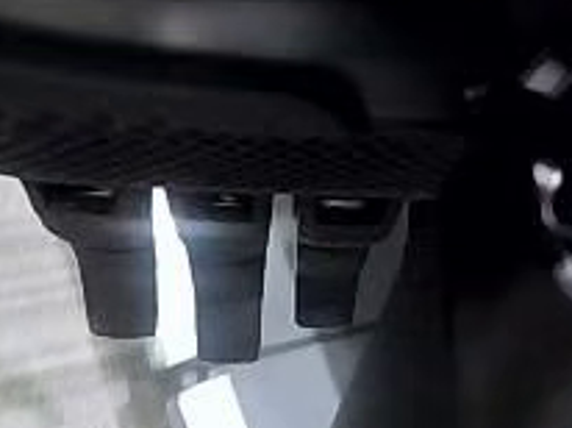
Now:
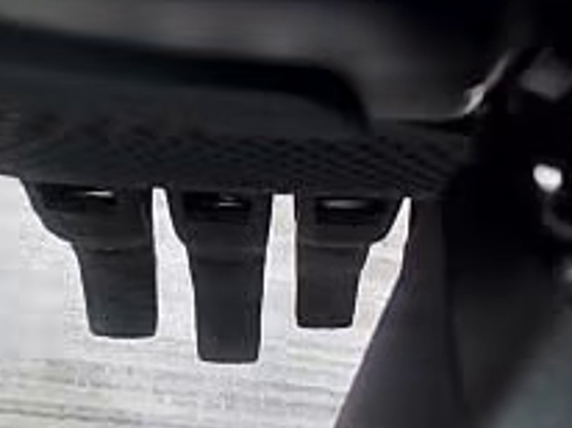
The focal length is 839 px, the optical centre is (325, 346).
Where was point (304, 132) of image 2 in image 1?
on the gripper
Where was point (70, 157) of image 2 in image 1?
on the gripper
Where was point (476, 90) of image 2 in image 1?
on the gripper
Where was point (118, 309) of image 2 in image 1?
on the gripper
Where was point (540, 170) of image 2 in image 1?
on the gripper
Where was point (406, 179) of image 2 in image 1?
on the gripper
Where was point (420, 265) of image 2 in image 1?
on the gripper
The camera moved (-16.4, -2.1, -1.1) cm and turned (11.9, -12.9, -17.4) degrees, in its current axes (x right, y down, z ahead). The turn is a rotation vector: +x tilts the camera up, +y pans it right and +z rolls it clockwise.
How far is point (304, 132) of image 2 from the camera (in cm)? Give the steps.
In image 1: it moves with the camera, so can't triangulate
Depth by eye ≈ 7.0 cm
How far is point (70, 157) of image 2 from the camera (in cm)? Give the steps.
In image 1: it moves with the camera, so can't triangulate
Depth by eye ≈ 7.7 cm
